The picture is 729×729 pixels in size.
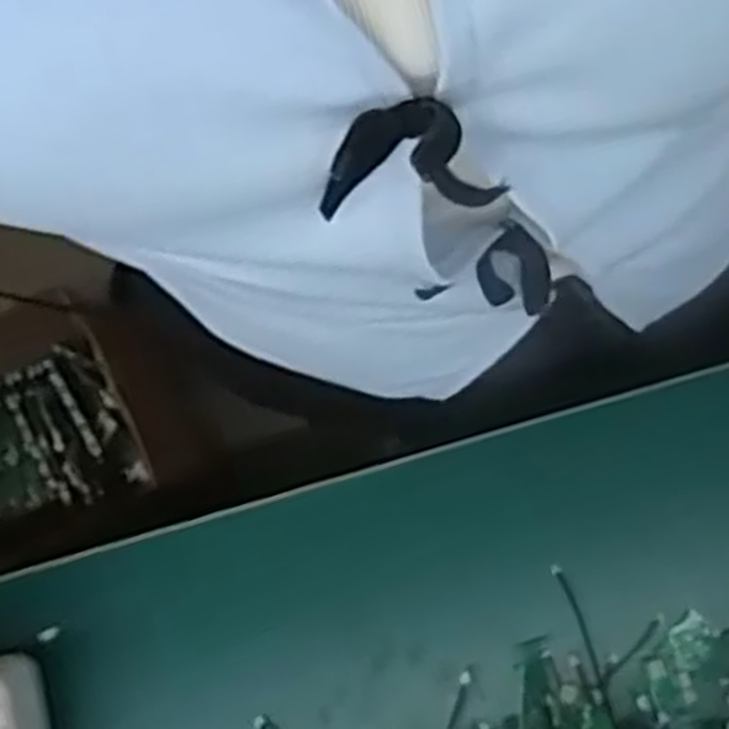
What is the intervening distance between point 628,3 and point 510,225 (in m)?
0.110

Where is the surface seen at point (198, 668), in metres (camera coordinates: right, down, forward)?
(-0.103, 0.198, 0.702)

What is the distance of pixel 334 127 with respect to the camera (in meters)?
0.243

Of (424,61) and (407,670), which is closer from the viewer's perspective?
(424,61)

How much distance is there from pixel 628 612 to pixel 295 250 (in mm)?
372

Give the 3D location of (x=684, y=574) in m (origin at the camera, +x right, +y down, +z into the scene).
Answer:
(0.184, 0.121, 0.561)

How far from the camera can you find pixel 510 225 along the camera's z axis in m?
0.318

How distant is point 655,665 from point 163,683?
1.082 feet

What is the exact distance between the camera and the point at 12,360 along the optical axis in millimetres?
1217

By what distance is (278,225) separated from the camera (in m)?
0.270

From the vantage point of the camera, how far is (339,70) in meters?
0.227

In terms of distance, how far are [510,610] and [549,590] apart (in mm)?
25

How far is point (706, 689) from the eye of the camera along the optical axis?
535 mm

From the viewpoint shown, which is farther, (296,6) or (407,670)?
(407,670)

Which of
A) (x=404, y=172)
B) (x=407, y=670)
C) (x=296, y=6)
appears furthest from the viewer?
(x=407, y=670)

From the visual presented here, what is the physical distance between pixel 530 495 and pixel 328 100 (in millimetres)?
402

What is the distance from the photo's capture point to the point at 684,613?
55.4 centimetres

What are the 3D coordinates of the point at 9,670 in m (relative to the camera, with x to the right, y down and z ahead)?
(-0.182, 0.161, 0.586)

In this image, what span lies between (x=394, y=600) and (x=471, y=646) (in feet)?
0.178

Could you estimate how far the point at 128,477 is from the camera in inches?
45.56

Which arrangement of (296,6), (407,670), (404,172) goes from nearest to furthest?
(296,6), (404,172), (407,670)

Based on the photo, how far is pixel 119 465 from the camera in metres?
1.167

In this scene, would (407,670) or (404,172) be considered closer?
(404,172)
